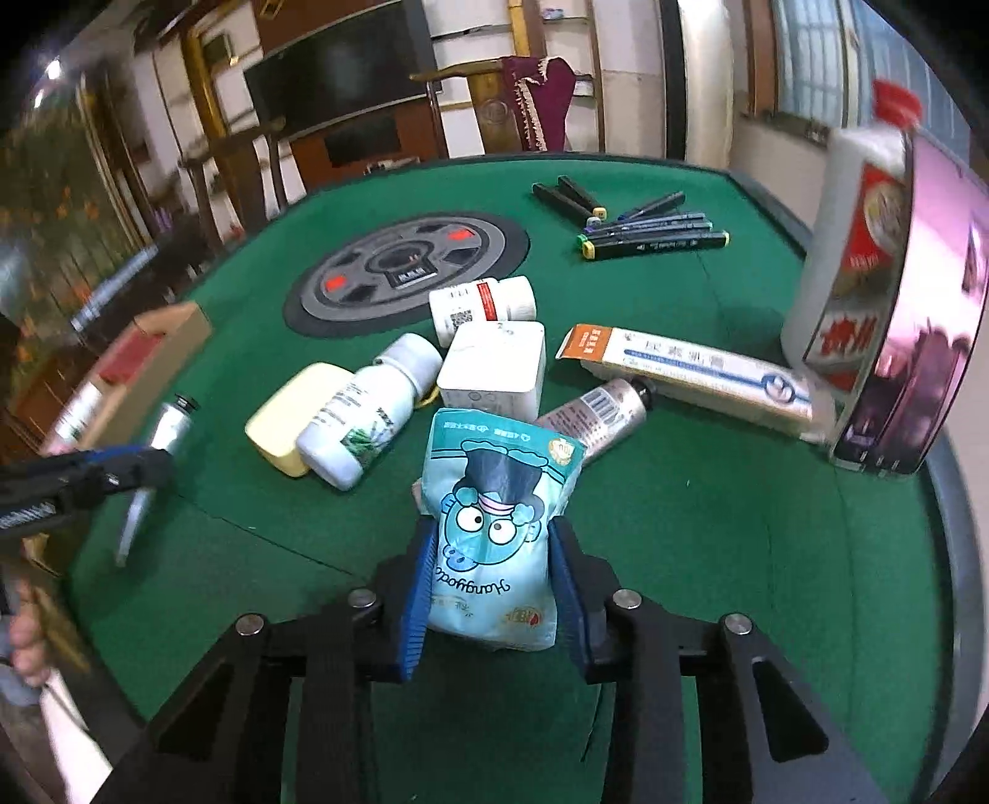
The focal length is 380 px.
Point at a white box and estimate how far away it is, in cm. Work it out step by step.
Location: (495, 365)
Opposite edges: (445, 357), (544, 373)
Size in the image = sqrt((544 - 445)^2 + (373 - 357)^2) = 100 px
True size: about 4.8 cm
Distance from the camera = focal length * true size / size in the image = 380 * 4.8 / 100 = 18.2 cm
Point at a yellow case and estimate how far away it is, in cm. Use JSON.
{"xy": [279, 421], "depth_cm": 17.6}
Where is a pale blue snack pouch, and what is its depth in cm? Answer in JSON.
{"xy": [501, 514], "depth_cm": 11.0}
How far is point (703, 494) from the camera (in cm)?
14.0
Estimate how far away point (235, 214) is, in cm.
218.5
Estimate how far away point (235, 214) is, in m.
2.179
